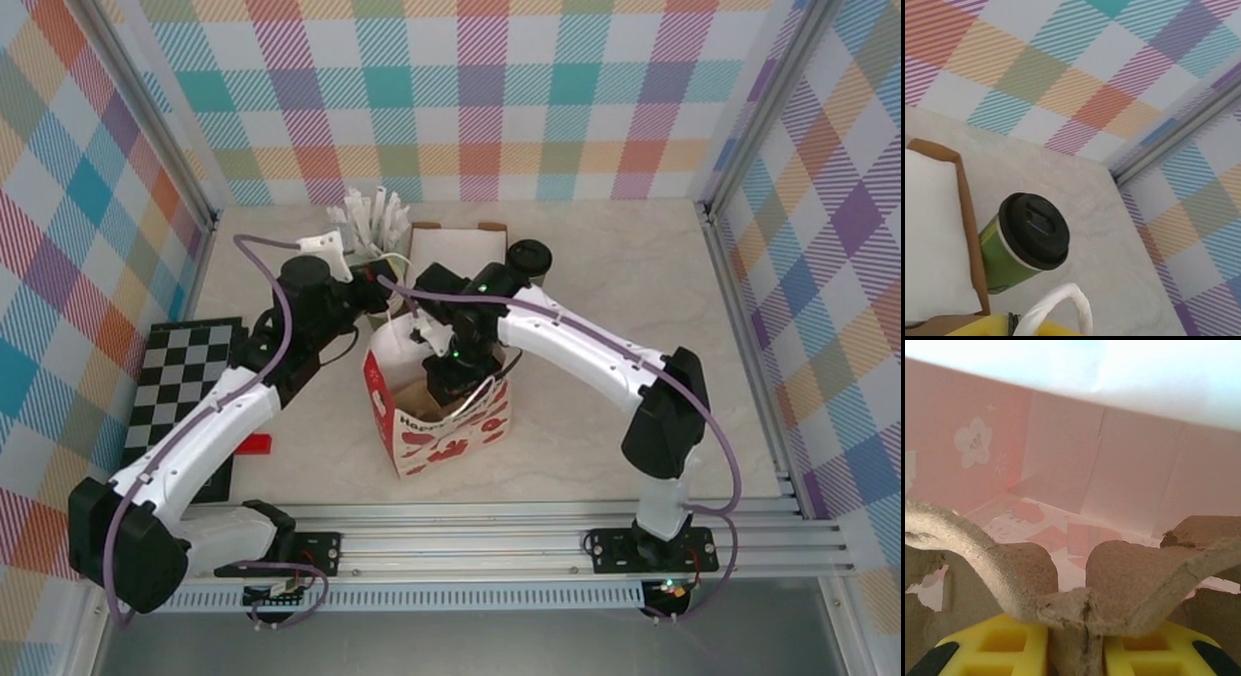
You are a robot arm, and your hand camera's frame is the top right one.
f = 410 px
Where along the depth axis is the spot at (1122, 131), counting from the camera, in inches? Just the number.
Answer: 32.8
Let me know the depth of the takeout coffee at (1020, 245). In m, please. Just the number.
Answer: 0.389
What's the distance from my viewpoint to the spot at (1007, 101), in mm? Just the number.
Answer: 641
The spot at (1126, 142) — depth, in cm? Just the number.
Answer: 87.4
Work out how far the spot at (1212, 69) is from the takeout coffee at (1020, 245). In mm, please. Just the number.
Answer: 548
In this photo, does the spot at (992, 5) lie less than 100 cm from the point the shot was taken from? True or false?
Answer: true
